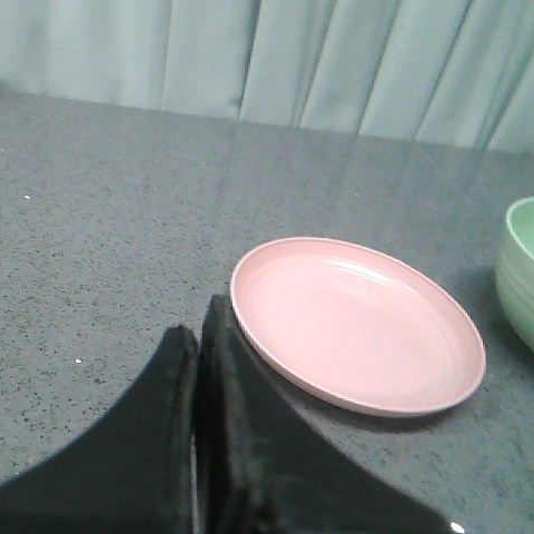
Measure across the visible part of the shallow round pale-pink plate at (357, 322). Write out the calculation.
Actual size ≈ 19.3 cm
Opposite edges: (232, 275), (481, 381)
Size in the image = √((481 − 232)² + (381 − 275)²) = 271 px
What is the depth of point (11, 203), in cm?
52.9
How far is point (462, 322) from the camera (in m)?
0.442
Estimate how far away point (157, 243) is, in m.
0.512
